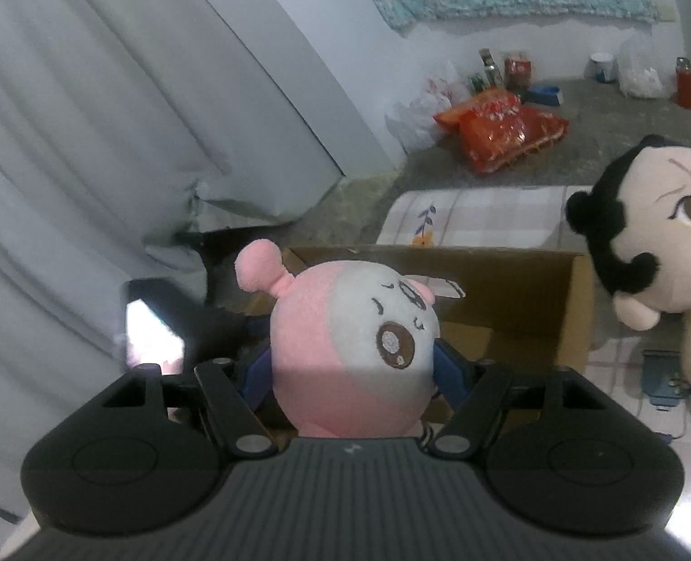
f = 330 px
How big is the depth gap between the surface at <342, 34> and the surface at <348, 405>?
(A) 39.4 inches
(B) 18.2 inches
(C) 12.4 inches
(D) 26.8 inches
A
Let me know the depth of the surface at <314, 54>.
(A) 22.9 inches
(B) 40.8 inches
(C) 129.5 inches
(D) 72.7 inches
B
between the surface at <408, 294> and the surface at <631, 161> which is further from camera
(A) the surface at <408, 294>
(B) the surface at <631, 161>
B
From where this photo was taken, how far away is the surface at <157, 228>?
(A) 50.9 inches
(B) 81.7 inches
A
